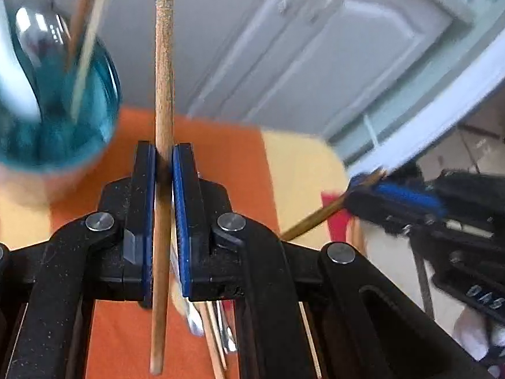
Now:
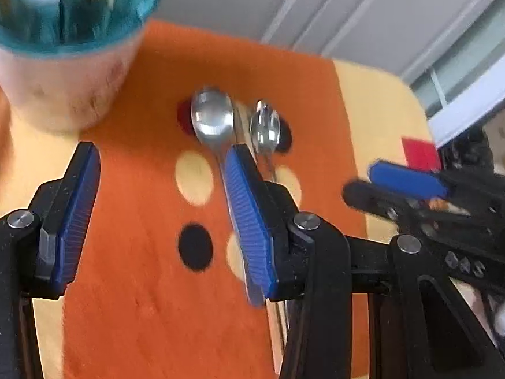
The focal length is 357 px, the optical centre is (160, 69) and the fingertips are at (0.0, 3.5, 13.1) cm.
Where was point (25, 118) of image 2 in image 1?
[8, 195]
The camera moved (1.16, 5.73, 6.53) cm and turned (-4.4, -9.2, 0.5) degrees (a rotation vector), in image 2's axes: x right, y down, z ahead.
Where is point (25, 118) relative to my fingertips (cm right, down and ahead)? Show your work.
In image 1: (8, 195)
Lens distortion: too large to triangulate
Estimated depth ≈ 25.3 cm
Right of the camera ≈ -10.1 cm
Down from the camera ≈ 3.6 cm
From the fingertips = (right, down, depth) - fingertips = (-10.1, 3.6, 25.3) - (0.0, 3.5, 13.1) = (-10.1, 0.1, 12.2) cm
Between the fingers? no
